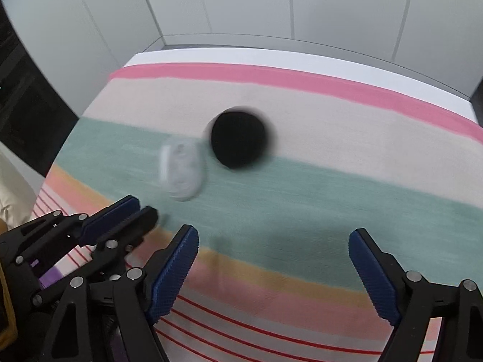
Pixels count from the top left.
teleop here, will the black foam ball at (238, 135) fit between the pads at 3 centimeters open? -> nope
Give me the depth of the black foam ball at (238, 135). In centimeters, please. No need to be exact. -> 17
